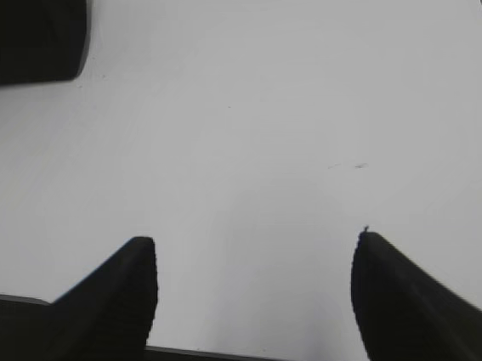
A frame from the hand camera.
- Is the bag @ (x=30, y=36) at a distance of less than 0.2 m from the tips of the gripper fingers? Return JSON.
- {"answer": false}
